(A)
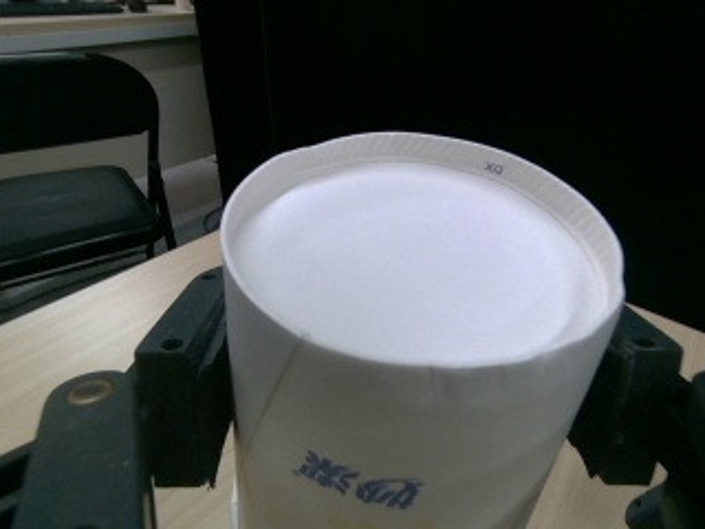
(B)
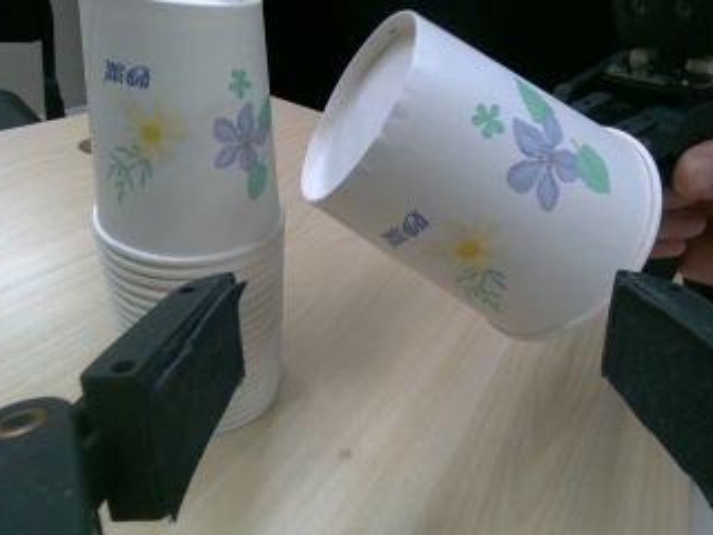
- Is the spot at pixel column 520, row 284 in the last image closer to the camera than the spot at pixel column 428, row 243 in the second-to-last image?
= No.
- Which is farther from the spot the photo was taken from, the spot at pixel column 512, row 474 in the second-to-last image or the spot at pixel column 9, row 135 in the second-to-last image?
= spot at pixel column 9, row 135 in the second-to-last image
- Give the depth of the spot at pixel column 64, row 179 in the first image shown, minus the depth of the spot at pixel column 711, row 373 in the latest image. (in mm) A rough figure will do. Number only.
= 1071
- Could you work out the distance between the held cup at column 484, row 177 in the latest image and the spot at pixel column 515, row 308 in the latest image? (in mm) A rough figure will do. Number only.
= 46
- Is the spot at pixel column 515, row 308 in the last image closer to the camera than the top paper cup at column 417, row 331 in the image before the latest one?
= No.
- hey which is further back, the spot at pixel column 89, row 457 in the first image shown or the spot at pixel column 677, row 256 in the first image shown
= spot at pixel column 677, row 256 in the first image shown
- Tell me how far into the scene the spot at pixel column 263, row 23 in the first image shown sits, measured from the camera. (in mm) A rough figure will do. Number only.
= 1304
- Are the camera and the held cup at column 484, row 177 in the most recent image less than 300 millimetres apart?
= Yes.
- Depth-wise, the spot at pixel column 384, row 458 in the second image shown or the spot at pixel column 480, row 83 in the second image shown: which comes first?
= spot at pixel column 480, row 83 in the second image shown
